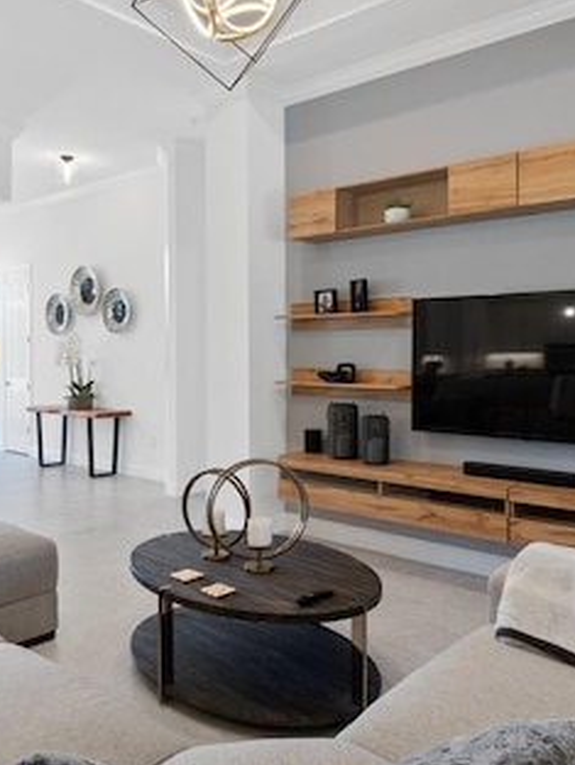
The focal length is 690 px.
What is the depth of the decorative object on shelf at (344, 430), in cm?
436.3
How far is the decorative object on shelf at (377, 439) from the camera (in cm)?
421.1
